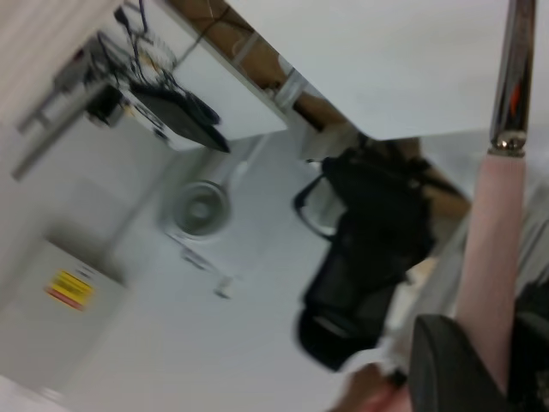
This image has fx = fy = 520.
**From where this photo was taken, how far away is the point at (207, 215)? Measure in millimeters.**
2676

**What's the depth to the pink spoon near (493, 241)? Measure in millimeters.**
124

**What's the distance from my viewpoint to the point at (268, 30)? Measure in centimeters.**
71.3

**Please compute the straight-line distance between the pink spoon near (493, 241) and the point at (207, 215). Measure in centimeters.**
257.9

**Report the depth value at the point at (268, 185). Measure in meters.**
3.088

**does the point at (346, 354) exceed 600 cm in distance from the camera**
no

